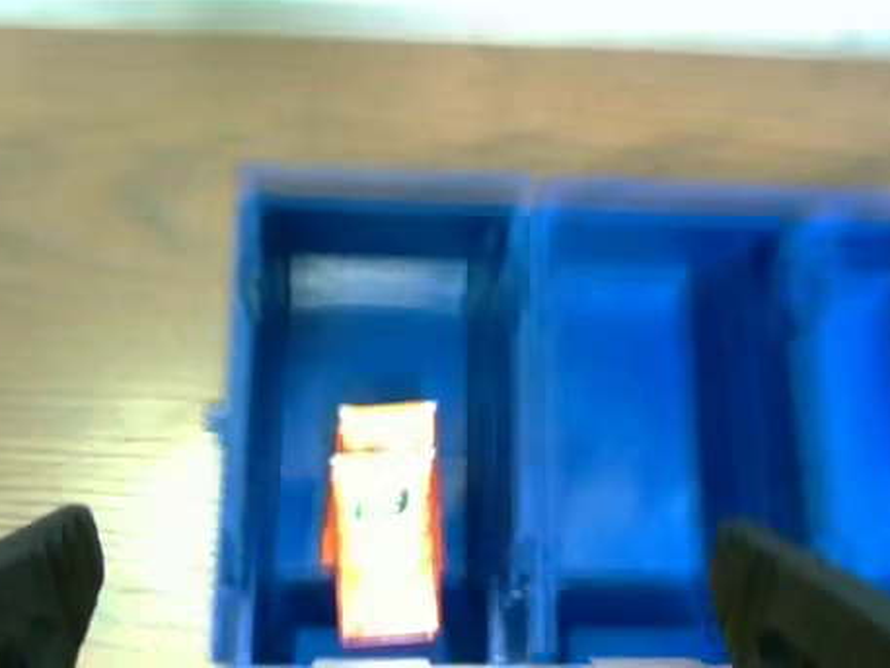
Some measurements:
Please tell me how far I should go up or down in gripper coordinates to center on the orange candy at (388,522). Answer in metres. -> Down by 0.087 metres.
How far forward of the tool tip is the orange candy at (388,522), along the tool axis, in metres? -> 0.094 metres.
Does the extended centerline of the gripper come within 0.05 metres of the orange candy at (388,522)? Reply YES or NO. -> NO.
